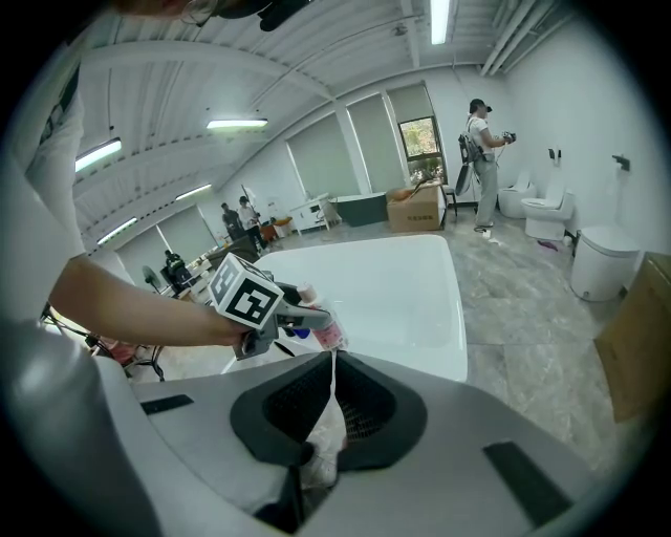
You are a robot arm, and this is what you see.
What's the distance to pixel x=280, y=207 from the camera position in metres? 4.43 m from the camera.
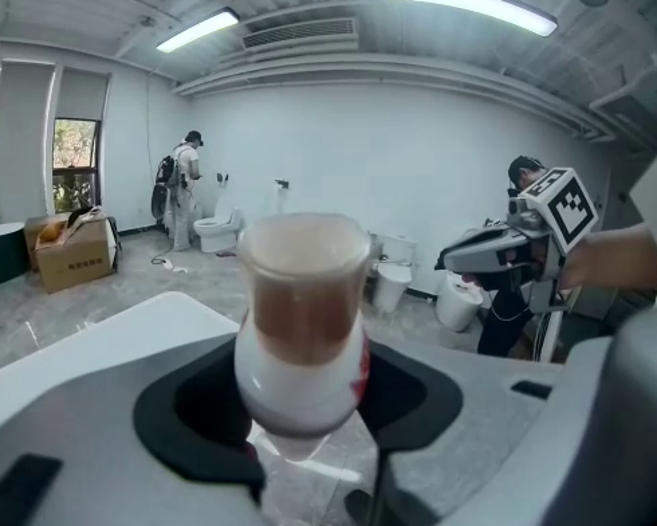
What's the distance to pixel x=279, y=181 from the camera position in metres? 2.59 m from the camera.
